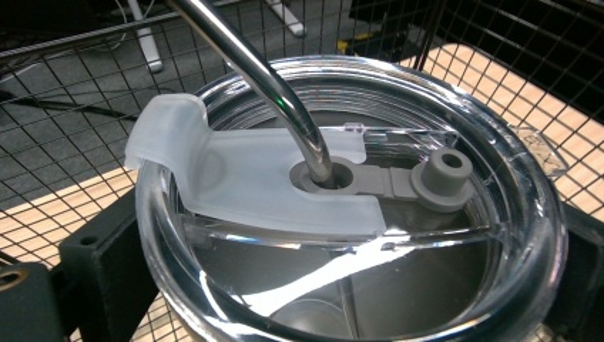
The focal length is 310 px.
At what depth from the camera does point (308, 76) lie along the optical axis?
0.132 m

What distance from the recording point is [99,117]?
1.249 metres

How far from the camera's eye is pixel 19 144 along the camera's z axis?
1.142 meters

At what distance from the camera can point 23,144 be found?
114.1 centimetres

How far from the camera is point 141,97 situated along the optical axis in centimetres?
135.8

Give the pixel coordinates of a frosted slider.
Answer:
(248,178)

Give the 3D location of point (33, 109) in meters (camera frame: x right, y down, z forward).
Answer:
(-1.102, -0.256, 1.258)

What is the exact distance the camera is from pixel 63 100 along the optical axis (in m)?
1.299

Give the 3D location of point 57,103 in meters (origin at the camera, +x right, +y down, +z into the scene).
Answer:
(-1.025, -0.285, 1.285)

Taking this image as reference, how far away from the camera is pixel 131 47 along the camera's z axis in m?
1.559

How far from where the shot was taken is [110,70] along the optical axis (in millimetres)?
1436

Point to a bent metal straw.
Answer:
(271, 77)
